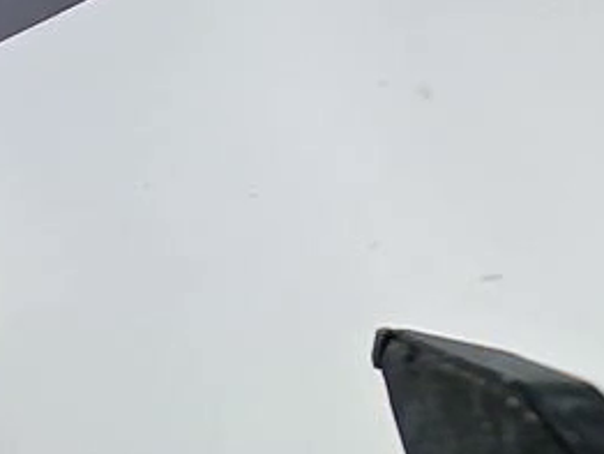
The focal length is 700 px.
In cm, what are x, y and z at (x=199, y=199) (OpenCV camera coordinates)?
(-3.9, -1.1, 26.6)

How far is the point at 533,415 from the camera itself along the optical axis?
7.1 cm

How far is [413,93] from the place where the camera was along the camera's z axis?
0.277 metres

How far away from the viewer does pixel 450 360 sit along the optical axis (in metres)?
0.087

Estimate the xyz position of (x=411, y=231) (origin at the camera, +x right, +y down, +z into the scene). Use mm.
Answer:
(33, 2, 233)

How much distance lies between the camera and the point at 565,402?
73 mm

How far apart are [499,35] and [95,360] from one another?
0.189 m

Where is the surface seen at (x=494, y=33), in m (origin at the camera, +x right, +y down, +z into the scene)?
(0.068, -0.071, 0.288)

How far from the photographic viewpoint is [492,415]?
7.7cm

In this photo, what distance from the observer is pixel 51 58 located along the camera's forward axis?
374 millimetres

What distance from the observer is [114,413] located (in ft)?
0.691

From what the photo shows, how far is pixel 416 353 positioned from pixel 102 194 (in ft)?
0.704

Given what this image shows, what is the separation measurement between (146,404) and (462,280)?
0.101m

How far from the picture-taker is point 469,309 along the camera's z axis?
210 mm

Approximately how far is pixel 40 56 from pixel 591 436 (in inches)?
14.81

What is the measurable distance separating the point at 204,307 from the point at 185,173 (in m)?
0.070

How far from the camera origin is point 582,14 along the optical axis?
0.283m
